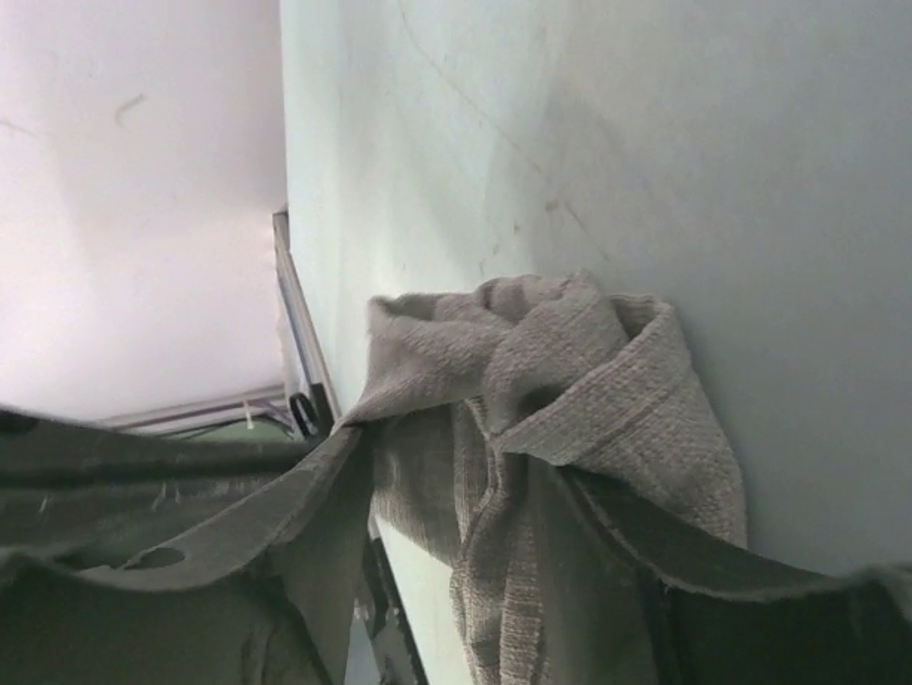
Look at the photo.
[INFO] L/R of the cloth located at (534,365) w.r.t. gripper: right
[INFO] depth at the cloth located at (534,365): 11.5 centimetres
